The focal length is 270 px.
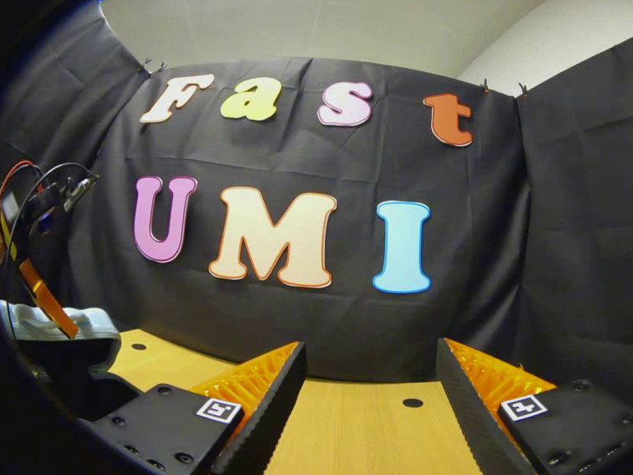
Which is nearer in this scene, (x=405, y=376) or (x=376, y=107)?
(x=405, y=376)

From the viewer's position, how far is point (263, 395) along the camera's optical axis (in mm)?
98

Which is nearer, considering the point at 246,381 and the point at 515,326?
the point at 246,381

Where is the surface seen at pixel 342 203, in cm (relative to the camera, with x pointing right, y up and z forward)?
(7.4, 11.4, 74.8)

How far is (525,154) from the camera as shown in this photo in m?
0.738

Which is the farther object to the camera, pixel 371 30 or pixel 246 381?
pixel 371 30

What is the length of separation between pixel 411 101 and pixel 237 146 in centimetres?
65.3

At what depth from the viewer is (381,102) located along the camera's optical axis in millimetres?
812

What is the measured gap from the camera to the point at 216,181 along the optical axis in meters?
0.745

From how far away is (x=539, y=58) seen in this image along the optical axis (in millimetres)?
738

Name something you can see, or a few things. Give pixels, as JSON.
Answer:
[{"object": "bare table", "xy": [357, 450]}, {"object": "suitcase", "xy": [87, 323]}]

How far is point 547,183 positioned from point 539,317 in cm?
53.9

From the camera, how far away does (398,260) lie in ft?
2.305

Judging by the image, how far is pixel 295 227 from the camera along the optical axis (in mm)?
735

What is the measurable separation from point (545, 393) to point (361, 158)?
2.643 ft

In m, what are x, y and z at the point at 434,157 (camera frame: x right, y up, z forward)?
(0.382, 0.306, 0.761)

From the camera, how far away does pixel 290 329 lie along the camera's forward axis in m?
0.697

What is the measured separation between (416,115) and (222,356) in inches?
44.70
